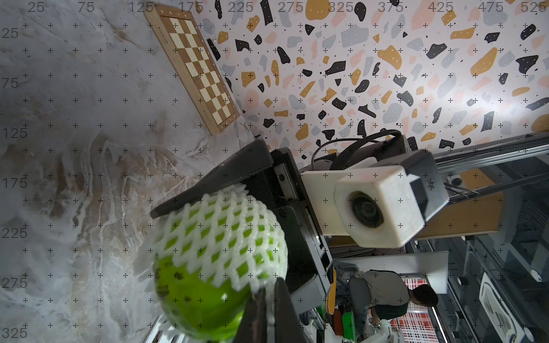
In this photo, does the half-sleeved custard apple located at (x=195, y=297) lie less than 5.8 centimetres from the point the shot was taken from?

No.

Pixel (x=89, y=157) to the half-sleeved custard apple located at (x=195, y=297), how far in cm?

25.2

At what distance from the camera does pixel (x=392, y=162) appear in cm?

10.4

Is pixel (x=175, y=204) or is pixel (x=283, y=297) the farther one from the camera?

pixel (x=175, y=204)

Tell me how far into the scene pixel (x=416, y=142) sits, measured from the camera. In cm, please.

62.9

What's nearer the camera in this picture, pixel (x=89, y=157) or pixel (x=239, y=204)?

pixel (x=239, y=204)

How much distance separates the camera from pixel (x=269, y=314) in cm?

7.3

